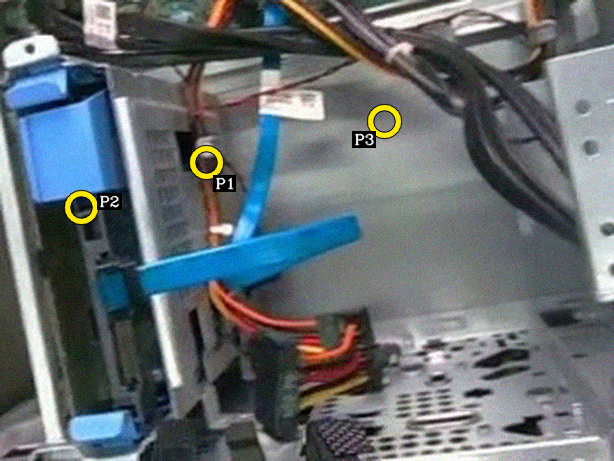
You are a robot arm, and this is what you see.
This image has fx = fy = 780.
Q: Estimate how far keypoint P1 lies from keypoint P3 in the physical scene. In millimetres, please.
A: Around 102 millimeters.
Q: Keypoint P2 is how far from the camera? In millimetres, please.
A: The camera is 225 millimeters from keypoint P2.
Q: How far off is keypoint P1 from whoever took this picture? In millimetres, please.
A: Around 300 millimeters.
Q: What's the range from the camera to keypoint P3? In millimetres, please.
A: The camera is 365 millimeters from keypoint P3.
